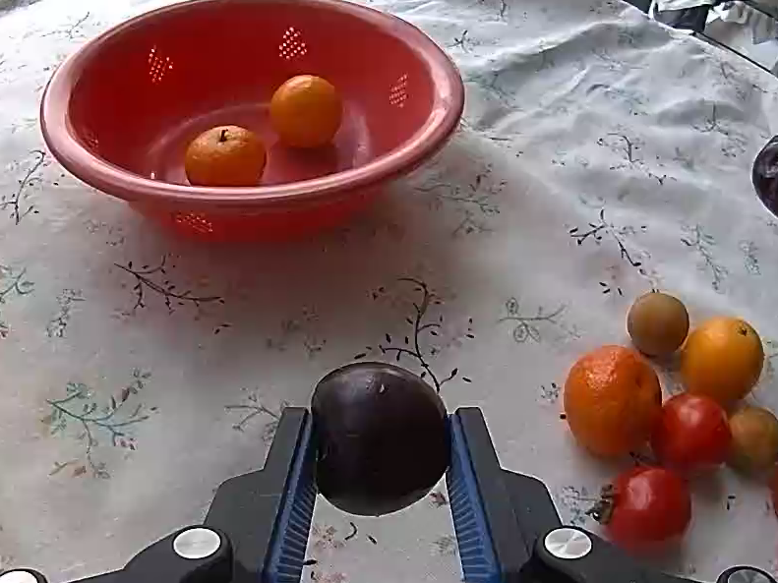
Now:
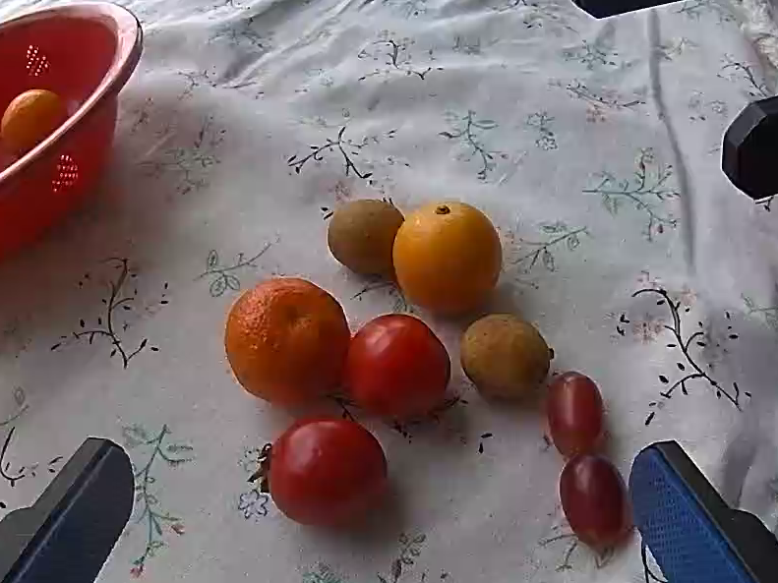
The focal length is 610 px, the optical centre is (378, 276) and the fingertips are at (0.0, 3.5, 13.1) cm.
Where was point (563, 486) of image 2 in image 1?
out of view
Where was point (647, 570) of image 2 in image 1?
out of view
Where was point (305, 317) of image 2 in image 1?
[646, 385]
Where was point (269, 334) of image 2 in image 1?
[624, 395]
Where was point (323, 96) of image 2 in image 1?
[580, 175]
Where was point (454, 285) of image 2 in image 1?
[736, 383]
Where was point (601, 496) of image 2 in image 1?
out of view
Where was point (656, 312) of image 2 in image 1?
out of view
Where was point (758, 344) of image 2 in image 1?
out of view
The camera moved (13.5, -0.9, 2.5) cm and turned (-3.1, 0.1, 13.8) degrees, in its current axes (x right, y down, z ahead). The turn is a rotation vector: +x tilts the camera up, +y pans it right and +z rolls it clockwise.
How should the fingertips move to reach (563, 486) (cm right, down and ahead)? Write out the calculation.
Match in image 1: out of view, so can't triangulate
Estimated depth ≈ 17.6 cm
Right of the camera ≈ 5.8 cm
Down from the camera ≈ 6.6 cm
From the fingertips = (right, down, depth) − fingertips = (5.8, 6.6, 17.6) − (0.0, 3.5, 13.1) = (5.8, 3.1, 4.5) cm
Between the fingers? no
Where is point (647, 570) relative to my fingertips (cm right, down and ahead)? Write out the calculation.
Match in image 1: out of view, so can't triangulate
Estimated depth ≈ 15.9 cm
Right of the camera ≈ 8.3 cm
Down from the camera ≈ 9.1 cm
From the fingertips = (right, down, depth) − fingertips = (8.3, 9.1, 15.9) − (0.0, 3.5, 13.1) = (8.3, 5.6, 2.8) cm
Between the fingers? no
